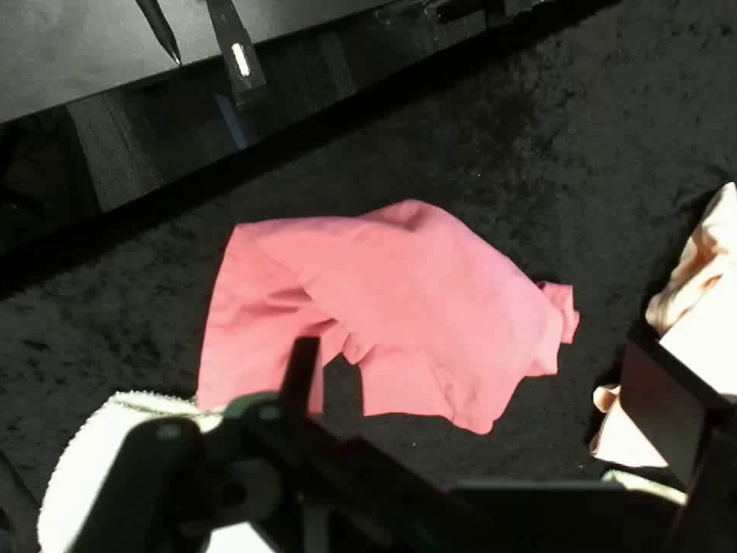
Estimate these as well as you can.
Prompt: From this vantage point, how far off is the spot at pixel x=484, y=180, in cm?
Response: Around 42.9 centimetres.

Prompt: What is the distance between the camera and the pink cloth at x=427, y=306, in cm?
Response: Close to 39.0 centimetres.

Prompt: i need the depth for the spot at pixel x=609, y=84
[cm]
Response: Somewhere near 42.6 centimetres.

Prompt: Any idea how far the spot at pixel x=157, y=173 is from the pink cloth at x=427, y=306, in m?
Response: It's about 0.938 metres.

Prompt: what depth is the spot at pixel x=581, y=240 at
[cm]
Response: The depth is 46.1 centimetres.

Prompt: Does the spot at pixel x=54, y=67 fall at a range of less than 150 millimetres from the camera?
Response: Nope.

